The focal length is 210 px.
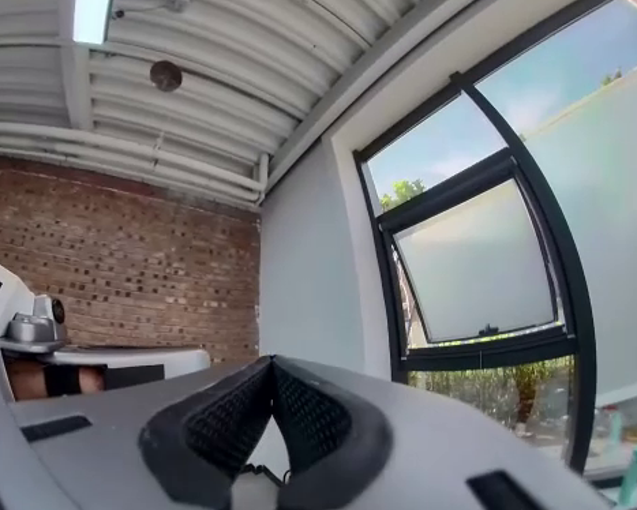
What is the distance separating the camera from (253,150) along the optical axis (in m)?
1.77

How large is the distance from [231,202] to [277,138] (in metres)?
0.76

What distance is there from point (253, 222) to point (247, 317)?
0.96m

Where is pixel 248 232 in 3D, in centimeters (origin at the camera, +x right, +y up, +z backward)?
(-69.1, 22.9, -197.7)

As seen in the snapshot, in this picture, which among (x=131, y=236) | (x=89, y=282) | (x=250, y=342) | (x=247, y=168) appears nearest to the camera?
(x=89, y=282)

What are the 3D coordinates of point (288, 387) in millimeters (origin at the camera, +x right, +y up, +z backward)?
(-12, -63, -87)

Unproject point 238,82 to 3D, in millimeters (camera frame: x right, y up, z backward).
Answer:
(-511, 1240, -1136)

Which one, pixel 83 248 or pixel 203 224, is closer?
pixel 83 248

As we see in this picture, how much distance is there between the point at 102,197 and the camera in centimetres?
108.5

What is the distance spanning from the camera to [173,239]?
56.76 inches

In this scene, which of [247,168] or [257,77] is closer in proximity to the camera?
[257,77]

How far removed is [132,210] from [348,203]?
1690mm

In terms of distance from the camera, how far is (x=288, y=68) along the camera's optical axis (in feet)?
3.71

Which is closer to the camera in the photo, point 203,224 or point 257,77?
point 257,77

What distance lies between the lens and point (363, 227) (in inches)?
50.64

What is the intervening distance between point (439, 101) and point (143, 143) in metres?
2.38

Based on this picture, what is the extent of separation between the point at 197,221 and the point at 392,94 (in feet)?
5.95

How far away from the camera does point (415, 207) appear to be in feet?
3.83

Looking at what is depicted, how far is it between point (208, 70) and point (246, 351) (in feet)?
7.20

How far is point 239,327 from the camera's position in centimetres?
161.4

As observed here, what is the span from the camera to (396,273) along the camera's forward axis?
4.007 ft

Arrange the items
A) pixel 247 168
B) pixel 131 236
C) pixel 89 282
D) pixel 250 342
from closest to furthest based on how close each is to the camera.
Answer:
pixel 89 282 < pixel 131 236 < pixel 250 342 < pixel 247 168

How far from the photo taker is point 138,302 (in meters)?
1.12
